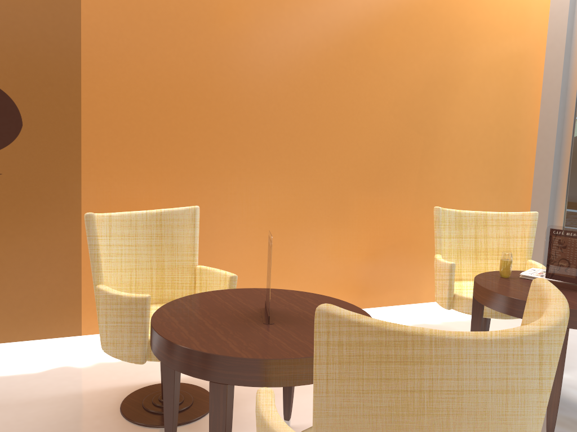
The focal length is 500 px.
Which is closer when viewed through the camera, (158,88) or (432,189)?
(158,88)

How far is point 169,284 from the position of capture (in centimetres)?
286

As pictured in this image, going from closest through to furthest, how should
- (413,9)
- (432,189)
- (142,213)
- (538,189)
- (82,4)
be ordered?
(142,213) → (82,4) → (413,9) → (432,189) → (538,189)

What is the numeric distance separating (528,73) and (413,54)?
1313 millimetres

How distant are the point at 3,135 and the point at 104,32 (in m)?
0.88

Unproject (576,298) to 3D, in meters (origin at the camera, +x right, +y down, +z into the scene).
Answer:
(1.43, 0.41, 2.49)

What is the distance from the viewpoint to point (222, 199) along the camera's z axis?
3.56 meters

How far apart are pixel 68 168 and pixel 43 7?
959mm

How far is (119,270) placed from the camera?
8.72 ft

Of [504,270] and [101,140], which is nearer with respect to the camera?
[504,270]

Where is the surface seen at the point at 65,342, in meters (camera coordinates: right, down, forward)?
(-1.49, 0.85, 3.35)

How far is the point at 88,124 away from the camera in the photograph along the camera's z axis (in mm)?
3145

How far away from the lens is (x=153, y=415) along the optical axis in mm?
2481

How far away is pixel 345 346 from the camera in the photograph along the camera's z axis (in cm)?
96

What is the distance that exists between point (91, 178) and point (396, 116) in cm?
239

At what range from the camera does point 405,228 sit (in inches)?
167

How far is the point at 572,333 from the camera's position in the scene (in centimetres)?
407

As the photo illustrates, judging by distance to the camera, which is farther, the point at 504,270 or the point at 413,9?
the point at 413,9

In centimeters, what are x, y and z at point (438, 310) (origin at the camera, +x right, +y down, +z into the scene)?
(137, 86, 457)

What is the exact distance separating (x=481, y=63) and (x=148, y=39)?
9.32 feet

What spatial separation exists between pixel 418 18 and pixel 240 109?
1713mm

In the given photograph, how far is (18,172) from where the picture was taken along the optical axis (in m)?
3.02

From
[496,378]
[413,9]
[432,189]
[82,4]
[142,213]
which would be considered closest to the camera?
[496,378]
